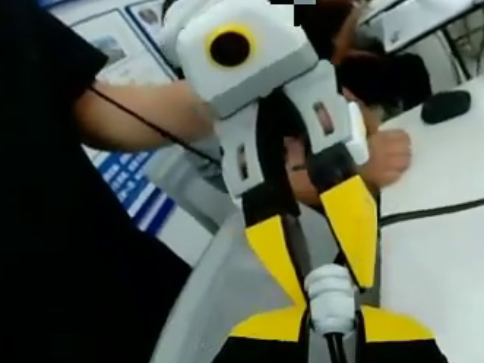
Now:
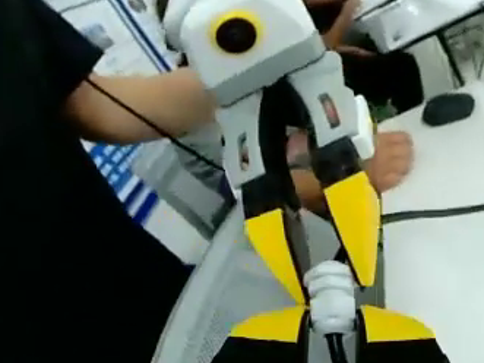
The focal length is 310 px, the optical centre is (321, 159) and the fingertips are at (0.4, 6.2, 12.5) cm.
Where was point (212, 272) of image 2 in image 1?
[212, 273]
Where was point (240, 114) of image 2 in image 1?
[238, 125]
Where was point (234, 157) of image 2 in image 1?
[233, 167]
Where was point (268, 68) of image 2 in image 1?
[262, 79]
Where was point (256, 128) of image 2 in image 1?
[254, 138]
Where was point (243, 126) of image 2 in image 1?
[241, 137]
